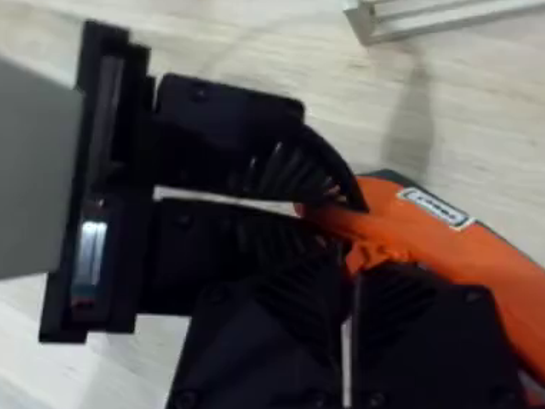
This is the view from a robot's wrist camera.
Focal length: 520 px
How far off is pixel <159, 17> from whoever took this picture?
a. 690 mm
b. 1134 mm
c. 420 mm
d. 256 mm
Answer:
c
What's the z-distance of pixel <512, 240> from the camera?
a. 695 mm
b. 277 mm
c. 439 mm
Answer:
b
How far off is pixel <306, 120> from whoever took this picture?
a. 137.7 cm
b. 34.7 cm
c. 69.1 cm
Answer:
b
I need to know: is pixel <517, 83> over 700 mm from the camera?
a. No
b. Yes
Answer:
a
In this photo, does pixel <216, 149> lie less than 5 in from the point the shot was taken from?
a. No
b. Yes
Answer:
a
